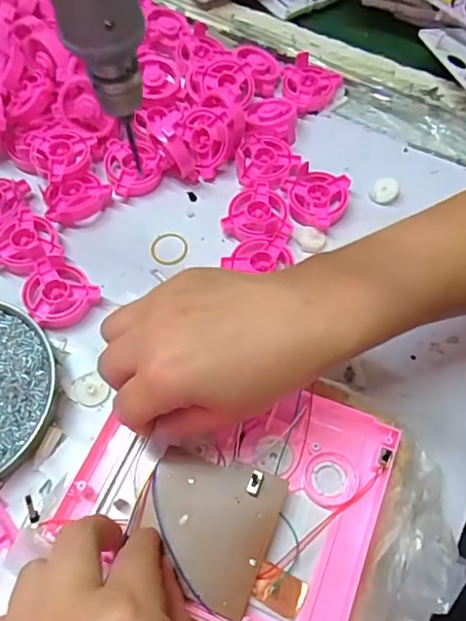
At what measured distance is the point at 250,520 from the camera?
0.884ft

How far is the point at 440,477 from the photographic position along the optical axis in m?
0.317

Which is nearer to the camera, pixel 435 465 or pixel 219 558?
pixel 219 558

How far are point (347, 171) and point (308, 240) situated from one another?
0.285 ft

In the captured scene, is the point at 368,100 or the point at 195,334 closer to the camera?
the point at 195,334

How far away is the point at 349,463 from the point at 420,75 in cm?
37.6

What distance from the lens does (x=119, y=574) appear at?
197 millimetres

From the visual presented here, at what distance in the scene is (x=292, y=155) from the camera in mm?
435

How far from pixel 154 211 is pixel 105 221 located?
41 mm

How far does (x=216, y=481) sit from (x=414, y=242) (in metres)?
0.166

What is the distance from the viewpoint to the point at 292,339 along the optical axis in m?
0.233

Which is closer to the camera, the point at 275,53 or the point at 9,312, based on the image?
the point at 9,312

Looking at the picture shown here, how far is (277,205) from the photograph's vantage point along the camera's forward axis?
16.47 inches

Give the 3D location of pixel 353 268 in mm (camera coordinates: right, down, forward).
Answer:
(58, -20, 246)

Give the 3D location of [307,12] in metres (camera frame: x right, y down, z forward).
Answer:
(0.076, -0.305, 0.534)

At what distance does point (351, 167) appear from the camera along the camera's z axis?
1.463 feet

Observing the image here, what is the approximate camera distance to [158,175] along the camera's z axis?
428 mm

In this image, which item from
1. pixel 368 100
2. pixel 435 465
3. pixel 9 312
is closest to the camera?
pixel 435 465

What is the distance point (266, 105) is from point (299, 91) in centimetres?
4.5

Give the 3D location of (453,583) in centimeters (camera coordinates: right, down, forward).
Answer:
(11.5, 14.3, 25.9)

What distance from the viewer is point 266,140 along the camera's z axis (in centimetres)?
44.2

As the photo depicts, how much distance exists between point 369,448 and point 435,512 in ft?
0.195

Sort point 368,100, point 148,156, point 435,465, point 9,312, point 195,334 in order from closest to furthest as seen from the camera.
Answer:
point 195,334, point 435,465, point 9,312, point 148,156, point 368,100
